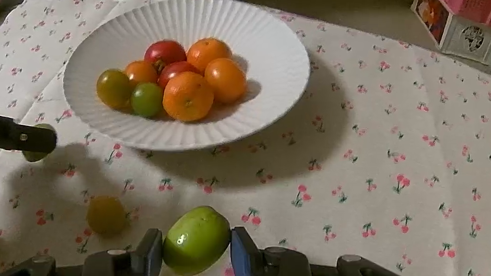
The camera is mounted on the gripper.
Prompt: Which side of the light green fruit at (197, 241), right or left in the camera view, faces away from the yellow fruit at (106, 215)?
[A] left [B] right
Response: B

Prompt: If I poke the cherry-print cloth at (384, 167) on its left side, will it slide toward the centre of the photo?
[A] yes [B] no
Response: B

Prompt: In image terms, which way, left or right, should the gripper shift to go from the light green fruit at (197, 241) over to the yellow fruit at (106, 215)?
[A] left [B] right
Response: A

